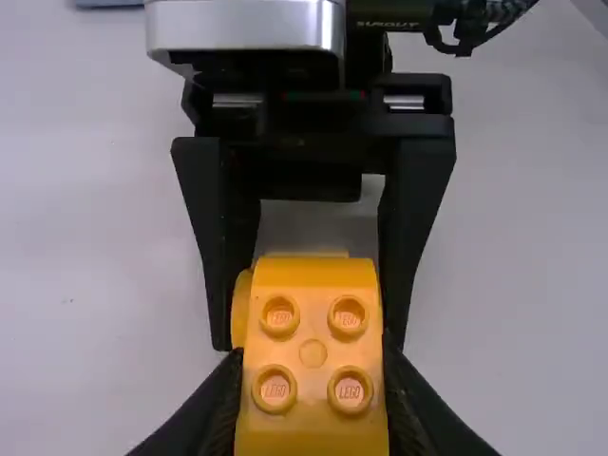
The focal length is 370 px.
### What's the distance from my viewpoint to pixel [458, 276]?
[A] 7.0 inches
[B] 3.3 inches
[A]

### does pixel [583, 108] sit closer to the lens than the yellow lego block seen at [314, 417] does
[A] Yes
[B] No
[B]

### What distance separates pixel [160, 51] from the camera?
[A] 1.9 inches
[B] 3.5 inches
[B]

### Tell me which of pixel [498, 389] and pixel [275, 206] is more distant from the lens.
[A] pixel [275, 206]
[B] pixel [498, 389]
[A]

### I'd like the distance from the camera to pixel [541, 197].
[A] 8.2 inches
[B] 2.7 inches
[C] 4.7 inches
[A]

